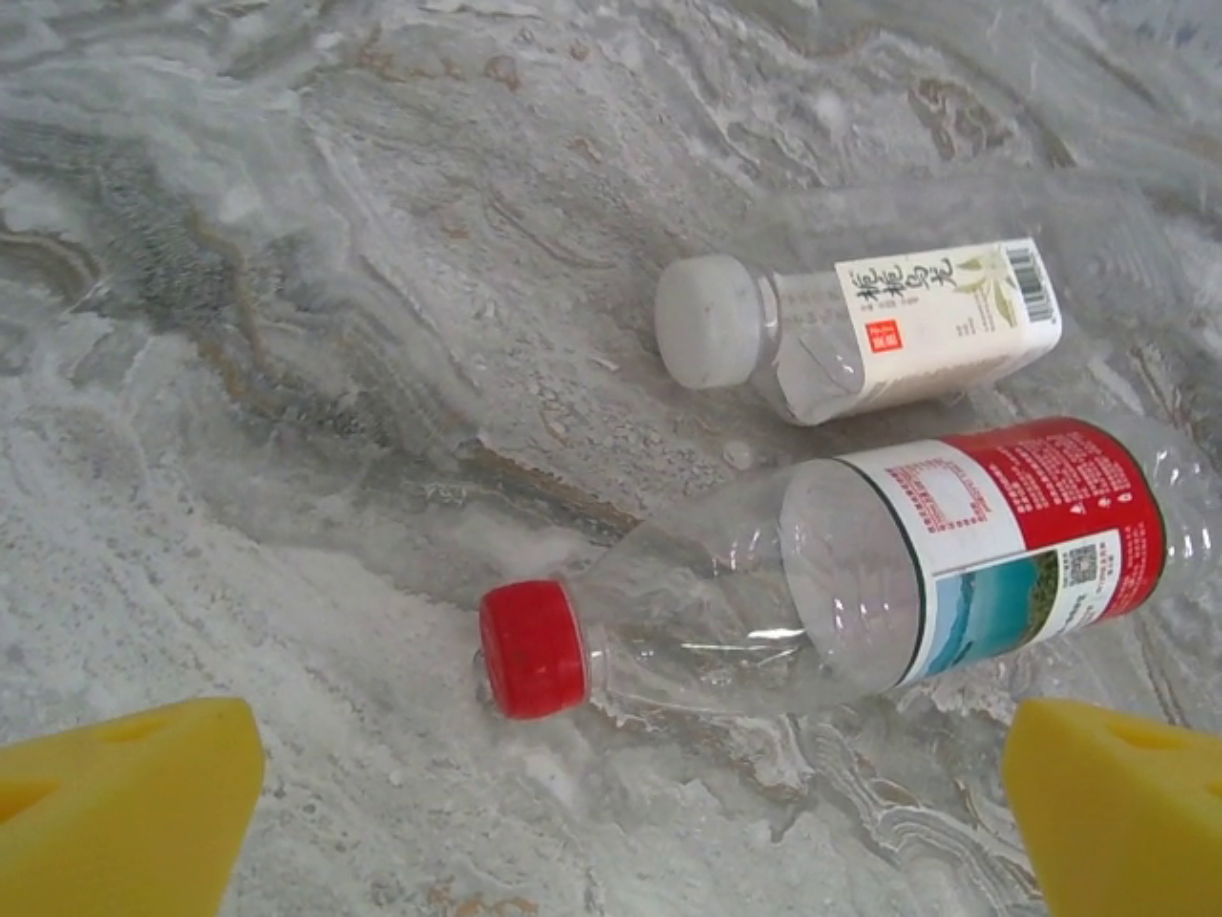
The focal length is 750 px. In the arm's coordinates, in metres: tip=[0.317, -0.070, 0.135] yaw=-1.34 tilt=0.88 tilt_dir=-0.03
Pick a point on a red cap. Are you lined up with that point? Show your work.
Red cap: pixel (527, 621)
Spot straight below the gripper: (497, 756)
Gap right in the picture ≈ 0.000 m
Gap up in the picture ≈ 0.029 m
Picture right, in the arm's axes = (cos(yaw), sin(yaw)) = (cos(-1.34), sin(-1.34)) = (0.229, -0.973)
Picture up, in the arm's axes = (-sin(yaw), cos(yaw)) = (0.973, 0.229)
Move = gap right × picture right + gap up × picture up = 0.000 × (0.229, -0.973) + 0.029 × (0.973, 0.229) = (0.028, 0.007) m
New position = tip + move = (0.317, -0.070) + (0.028, 0.007) = (0.345, -0.063) m
Distance to move = √(0.028² + 0.007²) = 0.029 m
Lined up (within 0.02 m)? 0.029 ≥ 0.02, so no
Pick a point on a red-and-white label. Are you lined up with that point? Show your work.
Red-and-white label: pixel (1033, 520)
Spot straight below the gripper: (497, 756)
Gap right in the picture ≈ 0.131 m
Gap up in the picture ≈ 0.059 m
Picture right, in the arm's axes = (cos(yaw), sin(yaw)) = (cos(-1.34), sin(-1.34)) = (0.229, -0.973)
Picture up, in the arm's axes = (-sin(yaw), cos(yaw)) = (0.973, 0.229)
Move = gap right × picture right + gap up × picture up = 0.131 × (0.229, -0.973) + 0.059 × (0.973, 0.229) = (0.087, -0.114) m
New position = tip + move = (0.317, -0.070) + (0.087, -0.114) = (0.404, -0.184) m
Distance to move = √(0.087² + (-0.114)²) = 0.143 m
Lined up (within 0.02 m)? 0.143 ≥ 0.02, so no
